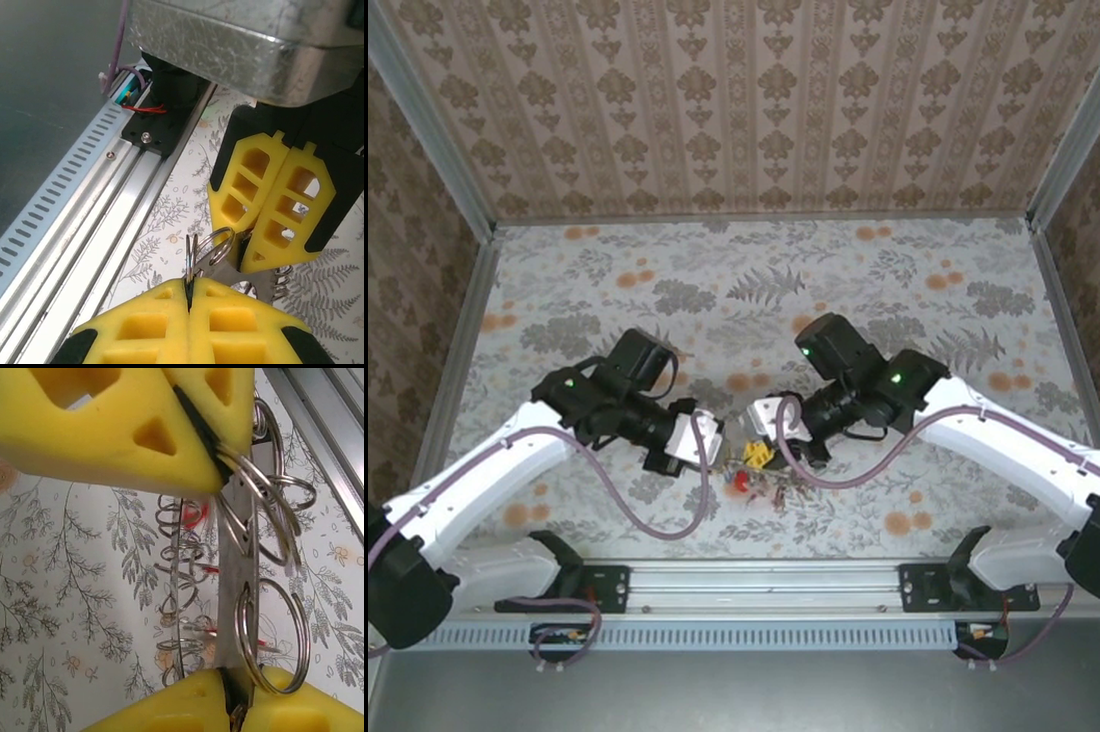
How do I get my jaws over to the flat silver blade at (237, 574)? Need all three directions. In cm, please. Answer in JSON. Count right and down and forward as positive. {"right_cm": 0, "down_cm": -3, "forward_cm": 0}
